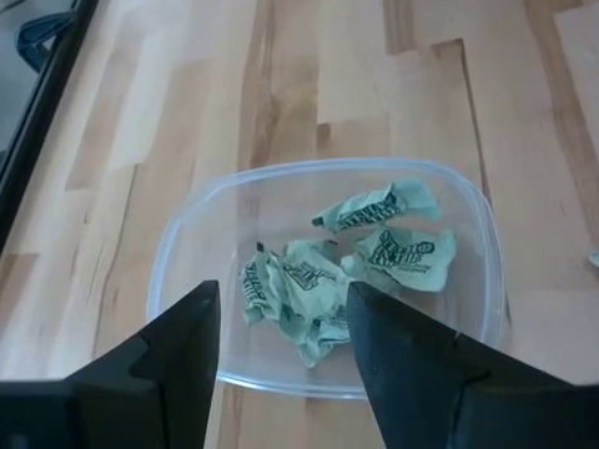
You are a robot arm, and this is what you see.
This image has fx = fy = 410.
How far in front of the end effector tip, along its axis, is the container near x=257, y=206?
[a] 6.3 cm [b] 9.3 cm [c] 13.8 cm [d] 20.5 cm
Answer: [c]
